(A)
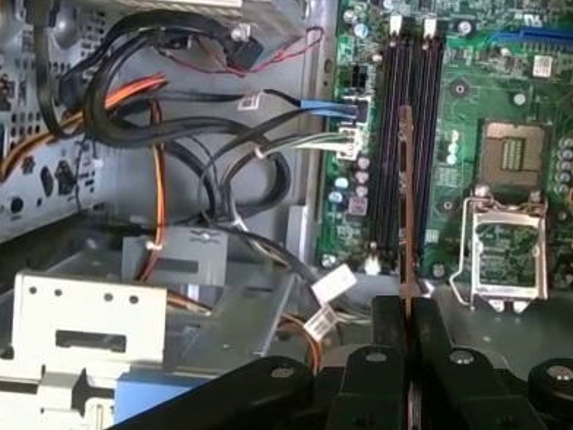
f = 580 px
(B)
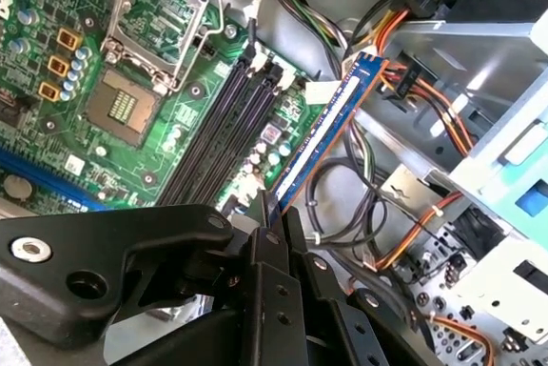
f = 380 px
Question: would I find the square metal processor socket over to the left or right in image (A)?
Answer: right

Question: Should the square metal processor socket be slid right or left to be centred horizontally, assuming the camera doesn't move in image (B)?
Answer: right

